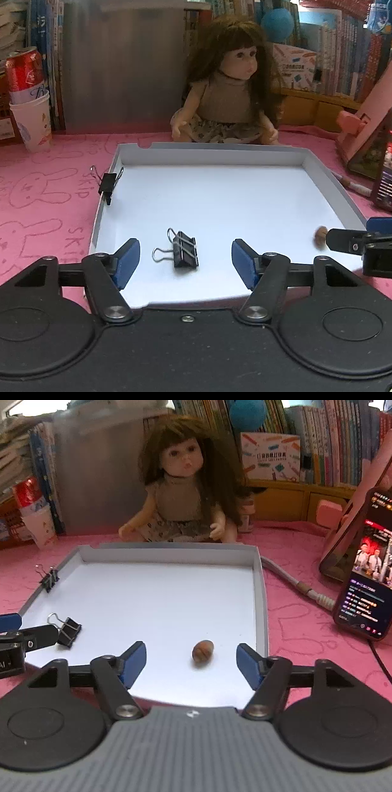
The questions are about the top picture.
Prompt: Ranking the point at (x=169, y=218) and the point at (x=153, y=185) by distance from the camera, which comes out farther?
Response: point at (x=153, y=185)

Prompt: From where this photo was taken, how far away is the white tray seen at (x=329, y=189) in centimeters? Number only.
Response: 31.0

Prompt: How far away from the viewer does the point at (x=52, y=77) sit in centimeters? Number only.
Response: 34.0

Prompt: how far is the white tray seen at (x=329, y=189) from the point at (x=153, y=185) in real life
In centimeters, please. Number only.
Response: 25.0

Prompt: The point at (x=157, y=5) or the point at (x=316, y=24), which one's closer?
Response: point at (x=157, y=5)

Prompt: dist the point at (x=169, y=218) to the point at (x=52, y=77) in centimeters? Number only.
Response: 34.6

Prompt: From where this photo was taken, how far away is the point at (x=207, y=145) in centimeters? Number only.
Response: 33.9

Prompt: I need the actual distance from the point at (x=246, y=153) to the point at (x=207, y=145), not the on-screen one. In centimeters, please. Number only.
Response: 6.2

